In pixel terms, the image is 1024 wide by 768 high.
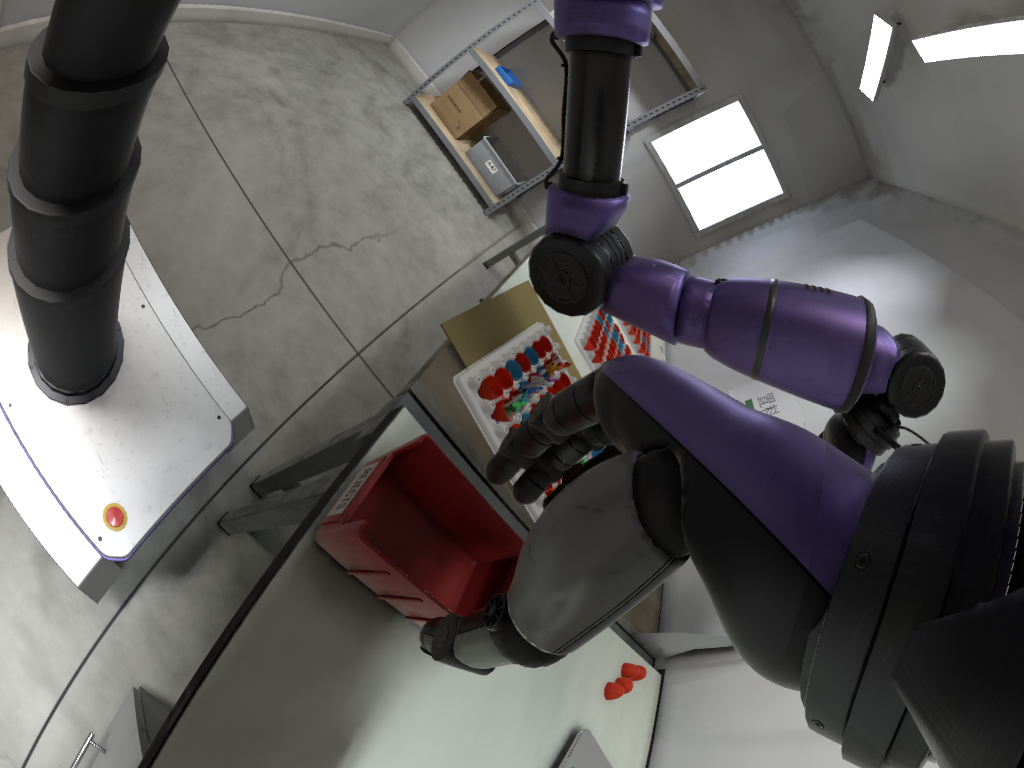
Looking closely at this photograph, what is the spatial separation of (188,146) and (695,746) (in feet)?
6.87

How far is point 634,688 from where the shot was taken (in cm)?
53.3

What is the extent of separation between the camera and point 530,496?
322mm

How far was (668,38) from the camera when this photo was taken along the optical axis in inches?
59.59

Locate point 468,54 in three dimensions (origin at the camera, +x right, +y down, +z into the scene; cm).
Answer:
(-31.2, -236.1, 219.9)

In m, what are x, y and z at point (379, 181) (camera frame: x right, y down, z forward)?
(-0.635, -0.971, 1.693)

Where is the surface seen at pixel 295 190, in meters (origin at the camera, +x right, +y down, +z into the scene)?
(-0.826, -0.738, 1.261)

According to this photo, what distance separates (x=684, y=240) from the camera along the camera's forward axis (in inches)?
100.81

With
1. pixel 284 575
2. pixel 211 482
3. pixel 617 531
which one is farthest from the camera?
pixel 211 482

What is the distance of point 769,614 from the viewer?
0.07 meters

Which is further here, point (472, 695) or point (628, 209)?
point (628, 209)

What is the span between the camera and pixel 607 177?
1.382 ft

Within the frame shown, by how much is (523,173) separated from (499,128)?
402 mm

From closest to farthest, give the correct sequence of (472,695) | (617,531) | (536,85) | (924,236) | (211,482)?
1. (617,531)
2. (472,695)
3. (211,482)
4. (924,236)
5. (536,85)

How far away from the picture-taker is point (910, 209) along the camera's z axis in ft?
4.07

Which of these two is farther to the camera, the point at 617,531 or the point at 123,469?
the point at 123,469

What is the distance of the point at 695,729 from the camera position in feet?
1.58

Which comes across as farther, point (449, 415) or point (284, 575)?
point (449, 415)

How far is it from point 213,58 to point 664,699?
262.0 cm

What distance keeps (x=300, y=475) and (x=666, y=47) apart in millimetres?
2834

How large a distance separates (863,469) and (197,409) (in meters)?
0.85

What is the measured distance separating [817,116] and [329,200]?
9.821 feet

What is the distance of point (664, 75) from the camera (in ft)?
6.41
